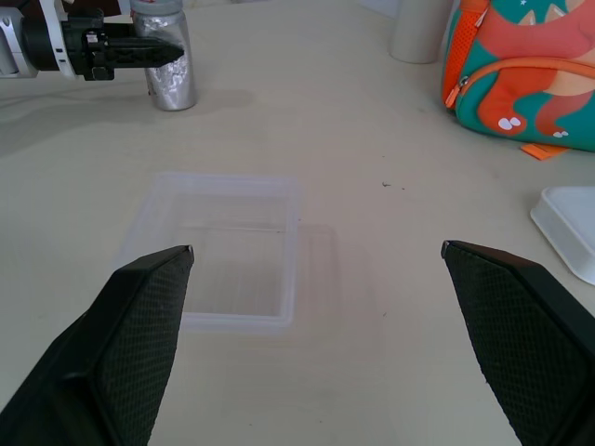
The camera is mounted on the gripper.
<question>Can you tell if the box @ (218, 251) is more than 600 millimeters away from the camera? (yes/no)
If it isn't there, say "none".</question>
<answer>no</answer>
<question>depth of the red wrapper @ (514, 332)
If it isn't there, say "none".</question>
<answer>none</answer>
